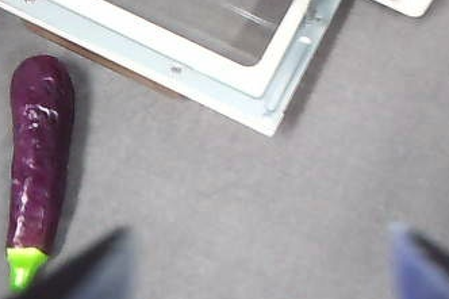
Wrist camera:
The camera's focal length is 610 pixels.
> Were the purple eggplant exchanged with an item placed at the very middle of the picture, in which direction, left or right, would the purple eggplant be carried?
Right.
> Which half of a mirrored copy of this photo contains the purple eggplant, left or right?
Right.
